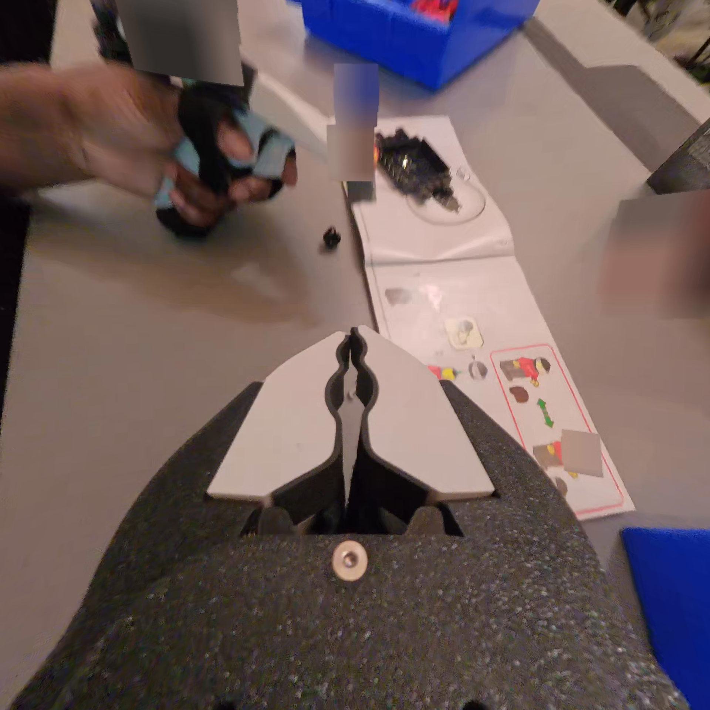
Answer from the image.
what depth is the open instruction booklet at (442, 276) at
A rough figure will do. About 23 cm.
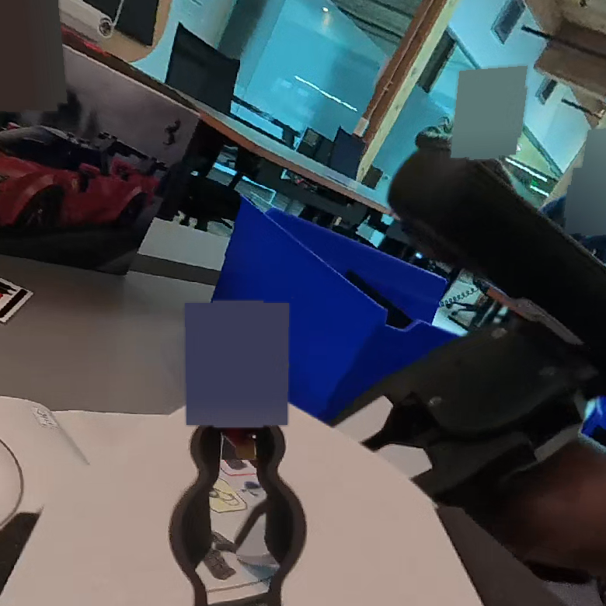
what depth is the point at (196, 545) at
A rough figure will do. About 9 cm.
